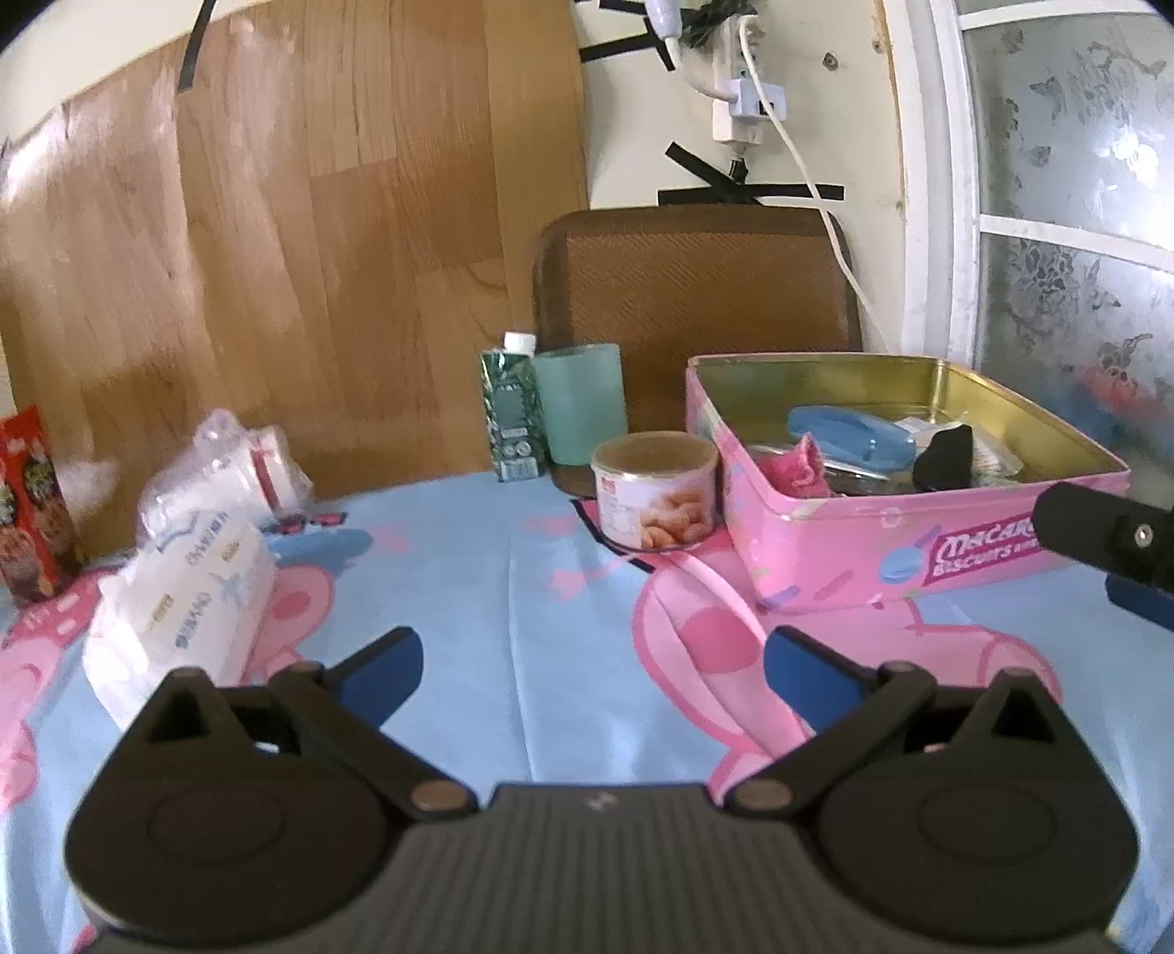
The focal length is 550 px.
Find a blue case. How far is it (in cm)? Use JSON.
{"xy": [850, 436], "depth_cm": 39.4}
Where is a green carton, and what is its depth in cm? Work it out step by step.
Position in the image: (513, 412)
Endpoints: (486, 418), (541, 410)
Apparent size = √((541 - 486)² + (418 - 410)²) = 56 px
Real size ≈ 5.2 cm
Distance from the camera = focal length × real size / apparent size = 550 × 5.2 / 56 = 51.1 cm
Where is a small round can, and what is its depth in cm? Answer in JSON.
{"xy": [656, 490], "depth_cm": 34.9}
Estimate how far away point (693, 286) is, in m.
0.524
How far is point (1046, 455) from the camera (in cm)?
36.3
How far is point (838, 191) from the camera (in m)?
0.532
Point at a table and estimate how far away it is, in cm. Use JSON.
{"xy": [470, 585], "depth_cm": 34.5}
